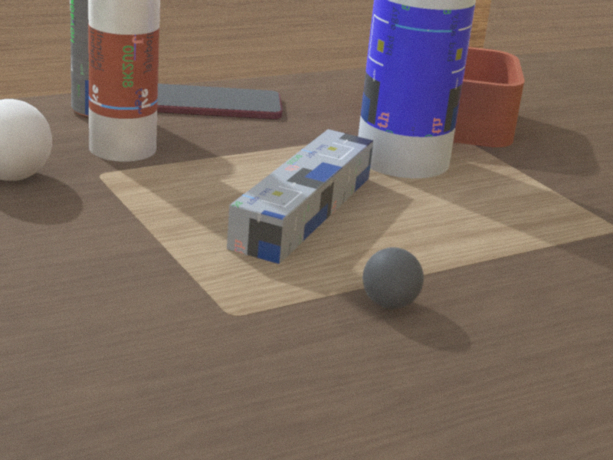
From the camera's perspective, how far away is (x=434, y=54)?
0.90m

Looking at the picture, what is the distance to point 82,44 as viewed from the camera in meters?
0.98

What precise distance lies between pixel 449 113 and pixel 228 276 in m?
0.29

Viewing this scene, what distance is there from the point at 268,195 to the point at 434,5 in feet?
0.74

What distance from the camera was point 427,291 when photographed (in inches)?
30.22

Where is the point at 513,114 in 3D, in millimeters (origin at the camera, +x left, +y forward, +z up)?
(-203, 1034, 113)

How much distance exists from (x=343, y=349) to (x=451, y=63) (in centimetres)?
33.3

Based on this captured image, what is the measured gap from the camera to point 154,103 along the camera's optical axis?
92.8 centimetres

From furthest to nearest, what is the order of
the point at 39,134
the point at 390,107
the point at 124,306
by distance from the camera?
1. the point at 390,107
2. the point at 39,134
3. the point at 124,306

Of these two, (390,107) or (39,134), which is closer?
(39,134)

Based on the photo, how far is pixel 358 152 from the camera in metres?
0.90

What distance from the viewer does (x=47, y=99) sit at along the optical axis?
1.05 meters

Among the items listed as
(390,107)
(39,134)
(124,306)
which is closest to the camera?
(124,306)

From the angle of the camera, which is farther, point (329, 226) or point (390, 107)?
point (390, 107)

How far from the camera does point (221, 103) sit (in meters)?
1.06

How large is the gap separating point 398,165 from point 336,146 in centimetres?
7.4

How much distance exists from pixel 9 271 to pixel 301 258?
0.697 ft

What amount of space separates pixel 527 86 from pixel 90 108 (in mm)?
546

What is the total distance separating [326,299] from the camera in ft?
2.44

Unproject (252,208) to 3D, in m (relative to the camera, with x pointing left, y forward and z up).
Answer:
(0.040, 0.778, 0.016)

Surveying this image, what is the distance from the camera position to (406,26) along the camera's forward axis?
895 millimetres

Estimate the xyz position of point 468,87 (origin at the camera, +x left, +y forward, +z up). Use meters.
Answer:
(-0.157, 1.017, 0.137)

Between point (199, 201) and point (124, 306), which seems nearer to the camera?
point (124, 306)
